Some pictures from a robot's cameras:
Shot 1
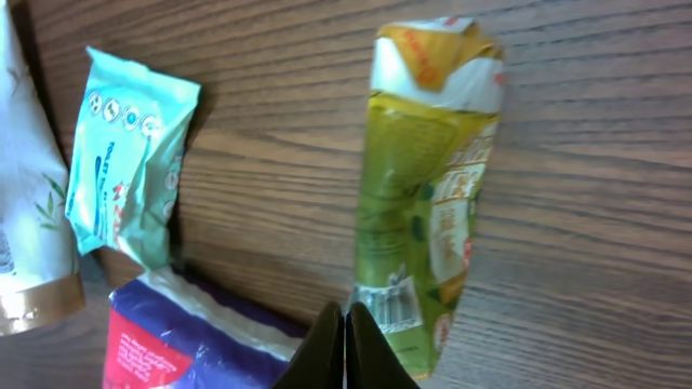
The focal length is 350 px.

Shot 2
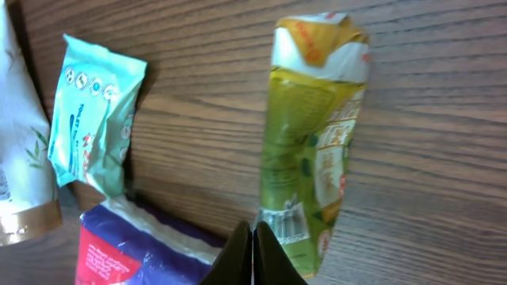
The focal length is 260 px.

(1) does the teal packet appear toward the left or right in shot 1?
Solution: left
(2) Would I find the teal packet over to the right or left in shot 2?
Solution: left
